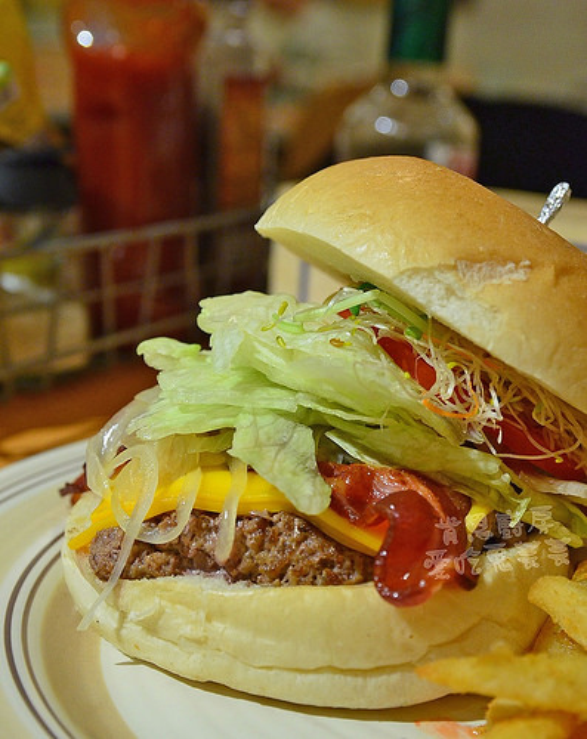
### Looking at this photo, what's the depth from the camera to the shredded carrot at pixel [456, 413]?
0.321 meters.

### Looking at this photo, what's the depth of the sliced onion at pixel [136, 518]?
0.311 meters.

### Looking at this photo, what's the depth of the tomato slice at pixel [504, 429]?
0.329 meters.

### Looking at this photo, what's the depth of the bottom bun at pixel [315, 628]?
0.302 meters.

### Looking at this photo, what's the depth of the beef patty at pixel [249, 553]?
0.309 meters.

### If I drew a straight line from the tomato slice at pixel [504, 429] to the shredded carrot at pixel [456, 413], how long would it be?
0.015 meters.

